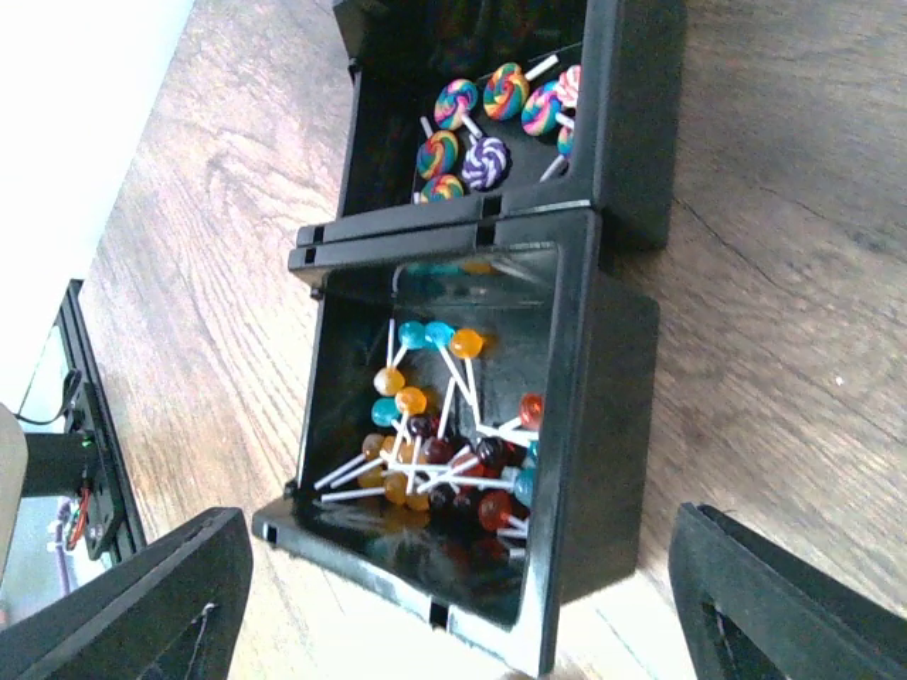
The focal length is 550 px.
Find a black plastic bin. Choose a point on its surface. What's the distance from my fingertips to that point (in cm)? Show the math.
Where the fingertips would meet: pixel (459, 539), depth: about 9.5 cm
Black plastic bin: pixel (574, 333), depth: about 14.2 cm
Ahead = object depth - fingertip depth = 14.2 - 9.5 = 4.7 cm
Right of the fingertips: about 3.0 cm
Down from the fingertips: about -3.6 cm
Distance = sqrt(ahead^2 + right^2 + down^2) = sqrt(4.7^2 + 3.0^2 + (-3.6)^2) = 6.6 cm
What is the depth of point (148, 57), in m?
0.641
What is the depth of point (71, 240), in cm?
71.7
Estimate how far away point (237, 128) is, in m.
0.476
